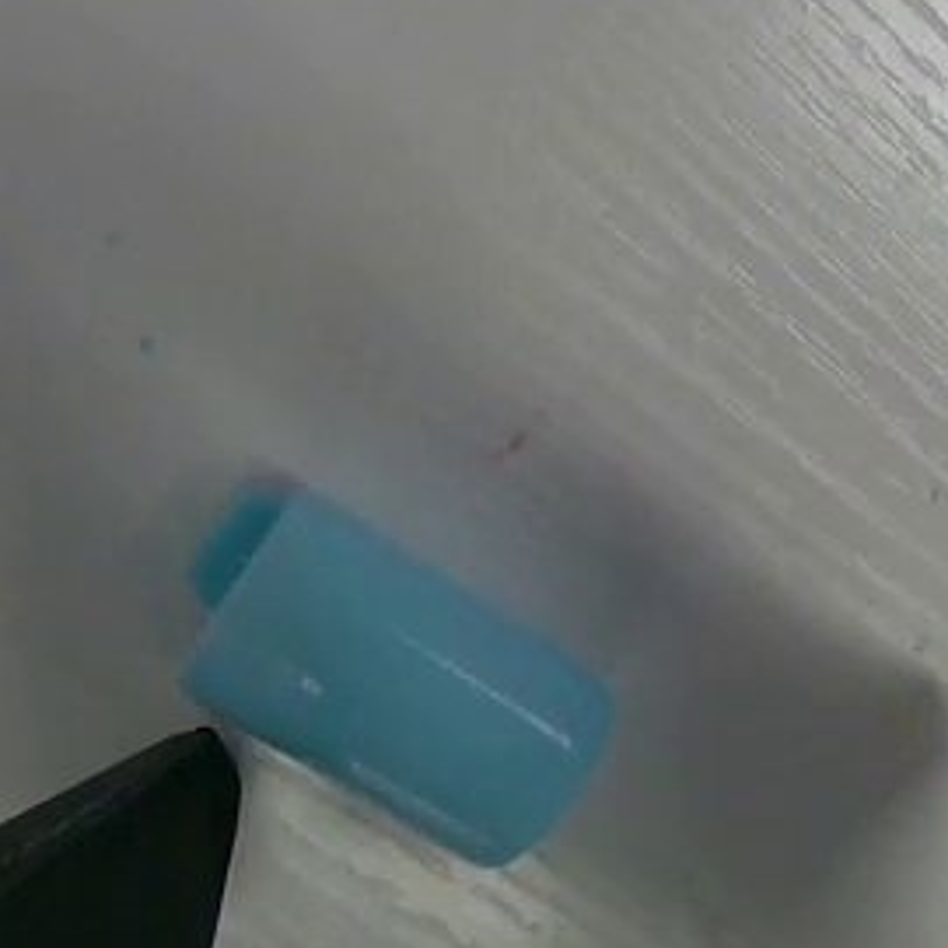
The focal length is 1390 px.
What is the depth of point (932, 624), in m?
0.155
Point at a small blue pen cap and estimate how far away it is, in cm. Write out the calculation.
Position in the image: (344, 652)
Endpoints: (196, 560), (574, 793)
Size in pixels = √((574 − 196)² + (793 − 560)²) = 444 px
Physical size ≈ 4.6 cm
Distance from the camera = focal length × physical size ÷ size in pixels = 1390 × 4.6 ÷ 444 = 14.4 cm
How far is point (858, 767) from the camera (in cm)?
16.0
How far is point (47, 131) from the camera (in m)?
0.131
